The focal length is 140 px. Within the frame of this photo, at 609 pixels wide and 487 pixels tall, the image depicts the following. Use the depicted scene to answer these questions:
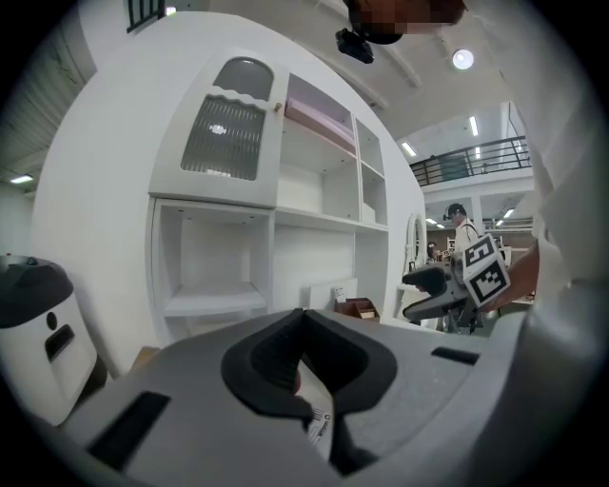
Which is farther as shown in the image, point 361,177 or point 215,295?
point 361,177

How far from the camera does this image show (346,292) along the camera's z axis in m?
0.855

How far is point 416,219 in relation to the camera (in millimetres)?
1581

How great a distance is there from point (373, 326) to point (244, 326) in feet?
0.263

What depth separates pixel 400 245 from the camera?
4.333 ft

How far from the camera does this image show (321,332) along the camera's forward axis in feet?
0.272

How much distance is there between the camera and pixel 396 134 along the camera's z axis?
3501mm

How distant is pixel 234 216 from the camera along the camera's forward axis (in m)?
0.379

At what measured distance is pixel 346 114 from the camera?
61.4cm

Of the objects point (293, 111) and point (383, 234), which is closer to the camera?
point (293, 111)

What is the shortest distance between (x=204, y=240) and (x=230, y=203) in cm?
27.1

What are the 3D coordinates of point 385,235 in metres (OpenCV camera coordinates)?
(0.480, -0.036, 0.774)

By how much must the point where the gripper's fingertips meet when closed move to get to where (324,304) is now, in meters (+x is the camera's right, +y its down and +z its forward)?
(0.103, 0.299, 0.643)

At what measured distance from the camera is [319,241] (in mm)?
797

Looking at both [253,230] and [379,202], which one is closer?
[253,230]

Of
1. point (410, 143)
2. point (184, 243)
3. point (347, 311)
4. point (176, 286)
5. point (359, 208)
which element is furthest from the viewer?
point (410, 143)

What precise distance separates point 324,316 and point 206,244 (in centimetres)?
53.5

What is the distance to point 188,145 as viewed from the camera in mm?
235

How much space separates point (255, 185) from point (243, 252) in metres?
0.310

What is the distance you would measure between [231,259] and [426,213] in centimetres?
541.6

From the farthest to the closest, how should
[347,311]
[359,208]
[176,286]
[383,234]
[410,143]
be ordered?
[410,143] → [383,234] → [347,311] → [359,208] → [176,286]

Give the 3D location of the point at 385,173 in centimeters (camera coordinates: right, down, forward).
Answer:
(51.2, -42.7, 77.7)

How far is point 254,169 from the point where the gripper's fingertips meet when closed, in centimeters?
34.4

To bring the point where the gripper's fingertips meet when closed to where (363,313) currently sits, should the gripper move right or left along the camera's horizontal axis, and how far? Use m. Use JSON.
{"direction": "right", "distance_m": 0.294}

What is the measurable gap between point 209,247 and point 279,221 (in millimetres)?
285

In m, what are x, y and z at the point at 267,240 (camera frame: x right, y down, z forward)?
(-0.095, -0.004, 0.368)

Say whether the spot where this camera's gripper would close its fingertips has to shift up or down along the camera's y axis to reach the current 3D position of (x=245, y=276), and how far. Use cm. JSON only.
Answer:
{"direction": "down", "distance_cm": 8.8}
